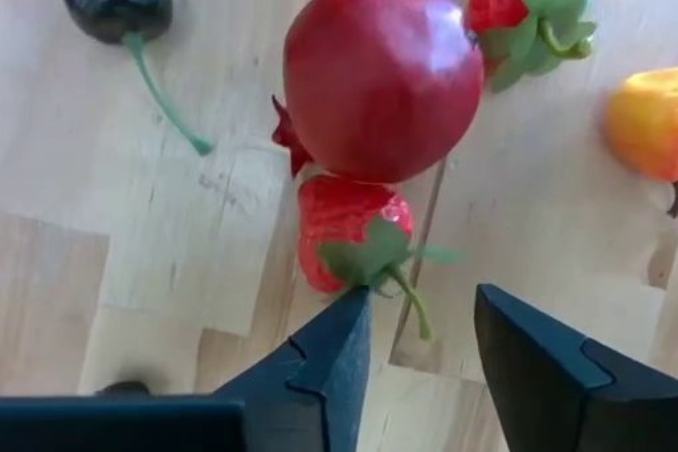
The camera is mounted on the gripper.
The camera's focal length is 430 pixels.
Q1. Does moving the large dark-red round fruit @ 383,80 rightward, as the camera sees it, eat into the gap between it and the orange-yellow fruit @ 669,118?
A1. Yes

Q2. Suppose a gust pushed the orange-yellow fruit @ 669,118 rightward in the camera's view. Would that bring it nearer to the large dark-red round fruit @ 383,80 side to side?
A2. No

